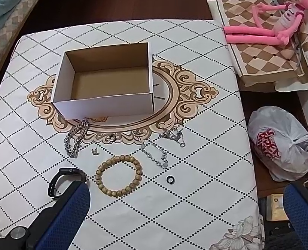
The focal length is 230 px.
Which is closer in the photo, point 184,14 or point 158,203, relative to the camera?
point 158,203

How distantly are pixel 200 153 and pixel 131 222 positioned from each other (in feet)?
0.554

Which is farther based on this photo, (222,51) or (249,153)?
(222,51)

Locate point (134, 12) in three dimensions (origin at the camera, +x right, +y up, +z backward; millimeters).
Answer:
(-131, 656, -1244)

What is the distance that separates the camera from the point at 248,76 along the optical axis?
0.749 metres

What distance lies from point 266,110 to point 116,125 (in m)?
0.637

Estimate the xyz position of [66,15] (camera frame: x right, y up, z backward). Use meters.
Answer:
(-0.577, 0.683, -1.280)

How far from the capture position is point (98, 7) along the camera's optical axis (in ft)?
4.235

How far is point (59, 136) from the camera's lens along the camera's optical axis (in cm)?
43.1

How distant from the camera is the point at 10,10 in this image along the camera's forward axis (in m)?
0.623

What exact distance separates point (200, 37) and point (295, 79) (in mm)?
467

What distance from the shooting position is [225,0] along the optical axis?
0.908 metres

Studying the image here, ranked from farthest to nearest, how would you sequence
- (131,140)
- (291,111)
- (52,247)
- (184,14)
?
(184,14), (291,111), (131,140), (52,247)

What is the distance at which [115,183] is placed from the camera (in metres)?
0.387

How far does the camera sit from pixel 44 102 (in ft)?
1.537

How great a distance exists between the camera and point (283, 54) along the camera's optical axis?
0.791 metres

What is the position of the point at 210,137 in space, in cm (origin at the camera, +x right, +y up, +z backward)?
(10.3, -2.3, -41.3)

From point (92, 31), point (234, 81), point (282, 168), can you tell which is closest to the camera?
point (234, 81)

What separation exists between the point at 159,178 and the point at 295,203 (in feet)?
1.017

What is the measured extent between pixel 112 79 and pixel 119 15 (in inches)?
37.14

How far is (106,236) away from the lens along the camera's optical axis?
0.349 m

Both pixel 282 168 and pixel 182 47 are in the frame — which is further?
pixel 282 168

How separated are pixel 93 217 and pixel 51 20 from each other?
133.9 centimetres
